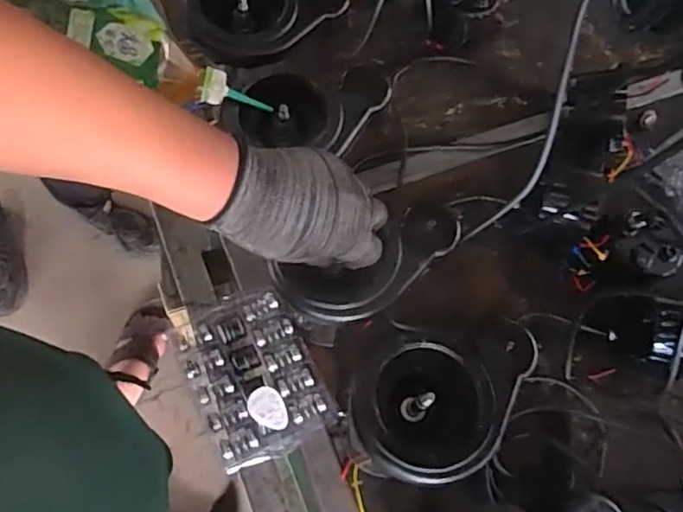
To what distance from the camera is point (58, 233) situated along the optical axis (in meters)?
1.55

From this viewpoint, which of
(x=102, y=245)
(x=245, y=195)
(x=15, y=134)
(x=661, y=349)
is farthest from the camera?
(x=102, y=245)

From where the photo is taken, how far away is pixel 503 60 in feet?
2.85

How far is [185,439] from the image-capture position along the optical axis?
138.9 centimetres

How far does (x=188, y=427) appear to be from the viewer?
1396mm

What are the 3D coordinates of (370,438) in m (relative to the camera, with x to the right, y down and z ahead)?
(0.023, 0.148, 0.498)

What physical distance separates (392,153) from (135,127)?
454 mm

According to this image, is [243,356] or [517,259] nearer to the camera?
[243,356]

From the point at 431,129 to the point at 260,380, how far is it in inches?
15.54

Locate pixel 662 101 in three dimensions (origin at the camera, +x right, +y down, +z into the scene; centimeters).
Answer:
(44.1, -21.2, 84.6)

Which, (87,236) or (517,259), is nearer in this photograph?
(517,259)

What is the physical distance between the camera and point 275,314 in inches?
26.78

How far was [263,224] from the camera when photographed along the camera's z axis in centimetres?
44.5

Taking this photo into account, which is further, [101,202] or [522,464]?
[101,202]

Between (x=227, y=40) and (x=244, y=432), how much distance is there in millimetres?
396

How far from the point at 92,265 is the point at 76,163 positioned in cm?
127.7

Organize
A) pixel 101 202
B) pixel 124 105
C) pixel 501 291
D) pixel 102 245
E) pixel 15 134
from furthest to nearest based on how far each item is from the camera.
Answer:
1. pixel 102 245
2. pixel 101 202
3. pixel 501 291
4. pixel 124 105
5. pixel 15 134

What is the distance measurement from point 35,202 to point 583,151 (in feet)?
4.26

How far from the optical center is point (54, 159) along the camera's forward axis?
1.205 feet

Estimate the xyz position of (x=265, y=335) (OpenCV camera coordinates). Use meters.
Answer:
(-0.083, 0.086, 0.673)

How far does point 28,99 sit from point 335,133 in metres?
0.30

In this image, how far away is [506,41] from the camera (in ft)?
2.88

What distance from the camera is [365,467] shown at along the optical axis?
641 millimetres
